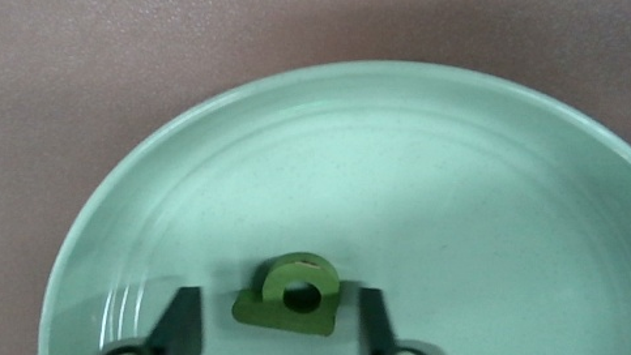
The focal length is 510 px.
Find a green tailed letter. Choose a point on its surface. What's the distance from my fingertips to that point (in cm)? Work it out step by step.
Where the fingertips would meet: pixel (278, 332), depth ≈ 16.4 cm
Green tailed letter: pixel (290, 294), depth ≈ 15.9 cm
Forward = object depth - fingertip depth = 15.9 - 16.4 = -0.5 cm
Right of the fingertips ≈ 0.4 cm
Down from the fingertips ≈ -1.4 cm
Distance = sqrt(forward^2 + right^2 + down^2) = sqrt((-0.5)^2 + 0.4^2 + (-1.4)^2) = 1.5 cm
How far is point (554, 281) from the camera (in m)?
0.155
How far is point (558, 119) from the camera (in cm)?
12.4
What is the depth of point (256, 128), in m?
0.147
